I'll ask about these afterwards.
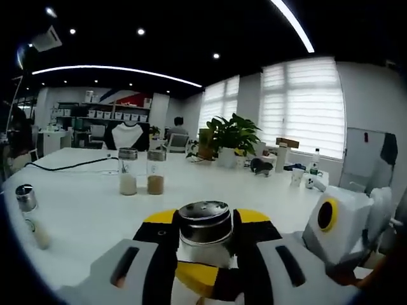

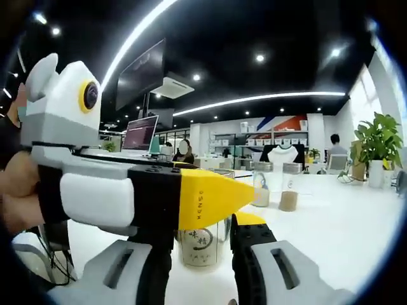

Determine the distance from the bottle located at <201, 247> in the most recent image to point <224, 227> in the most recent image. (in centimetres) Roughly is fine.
around 2 cm
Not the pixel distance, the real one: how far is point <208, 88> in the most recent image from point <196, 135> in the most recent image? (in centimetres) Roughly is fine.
around 246 cm
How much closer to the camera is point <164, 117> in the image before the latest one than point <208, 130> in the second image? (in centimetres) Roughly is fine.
89 cm
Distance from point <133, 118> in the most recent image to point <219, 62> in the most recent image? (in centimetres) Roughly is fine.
around 395 cm
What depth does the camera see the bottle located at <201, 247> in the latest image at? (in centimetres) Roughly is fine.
around 8 cm
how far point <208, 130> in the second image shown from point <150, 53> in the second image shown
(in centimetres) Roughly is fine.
around 528 cm
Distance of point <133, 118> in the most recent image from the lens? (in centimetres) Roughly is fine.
around 481 cm
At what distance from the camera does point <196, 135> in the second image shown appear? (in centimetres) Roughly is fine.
around 582 cm
